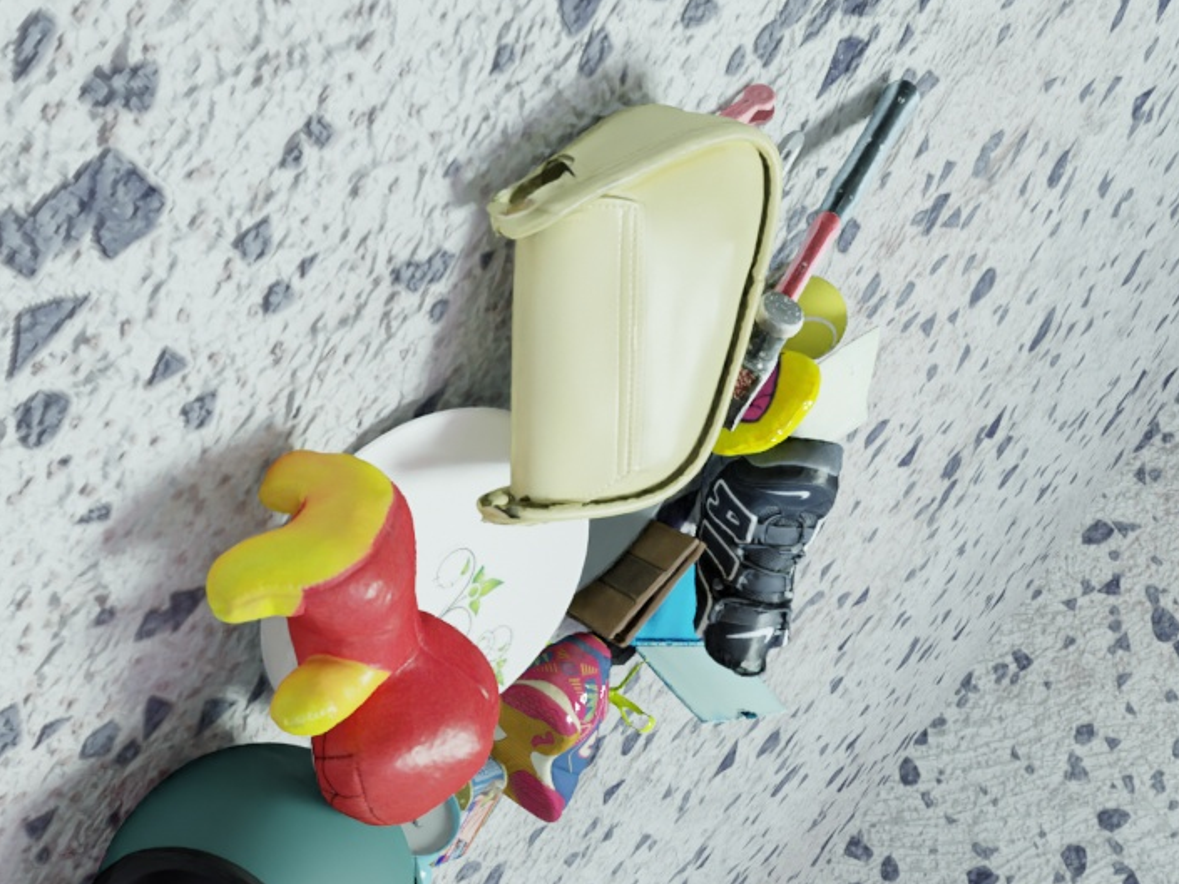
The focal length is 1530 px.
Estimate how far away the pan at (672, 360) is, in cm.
102.7
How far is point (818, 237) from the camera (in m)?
1.02
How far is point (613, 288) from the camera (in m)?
0.83
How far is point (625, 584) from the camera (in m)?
1.13
